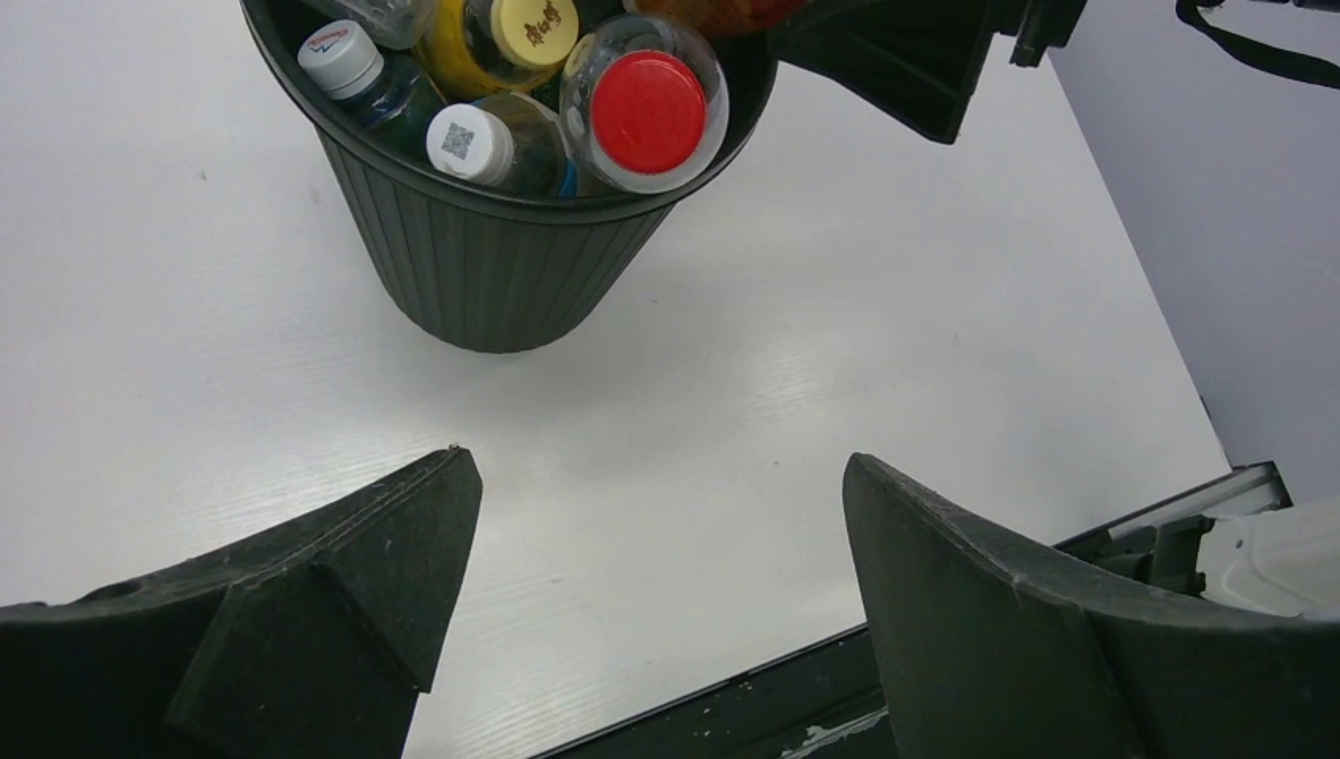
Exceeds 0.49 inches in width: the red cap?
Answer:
yep
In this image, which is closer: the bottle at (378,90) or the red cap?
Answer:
red cap
